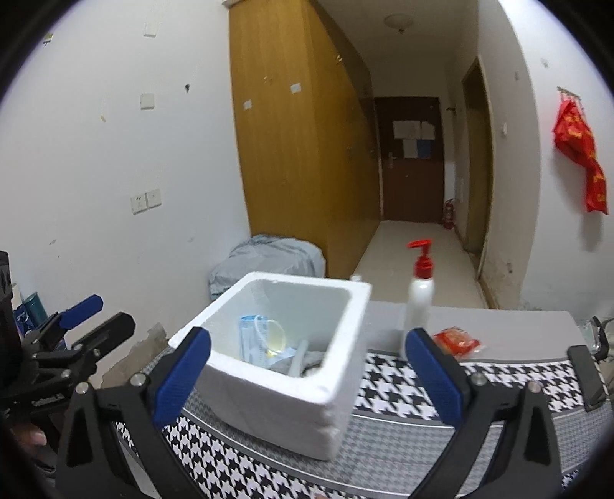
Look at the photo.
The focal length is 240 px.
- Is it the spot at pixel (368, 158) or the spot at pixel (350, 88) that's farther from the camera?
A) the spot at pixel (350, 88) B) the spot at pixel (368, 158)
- B) the spot at pixel (368, 158)
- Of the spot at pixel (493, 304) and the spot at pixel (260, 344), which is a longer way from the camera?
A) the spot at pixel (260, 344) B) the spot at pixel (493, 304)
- B) the spot at pixel (493, 304)
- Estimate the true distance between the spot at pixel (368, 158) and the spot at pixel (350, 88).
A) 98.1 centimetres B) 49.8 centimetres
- A) 98.1 centimetres
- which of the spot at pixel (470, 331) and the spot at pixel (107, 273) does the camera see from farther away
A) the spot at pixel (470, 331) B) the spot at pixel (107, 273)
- B) the spot at pixel (107, 273)
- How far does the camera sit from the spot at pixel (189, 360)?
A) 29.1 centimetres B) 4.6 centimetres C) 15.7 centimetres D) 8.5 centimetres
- D) 8.5 centimetres
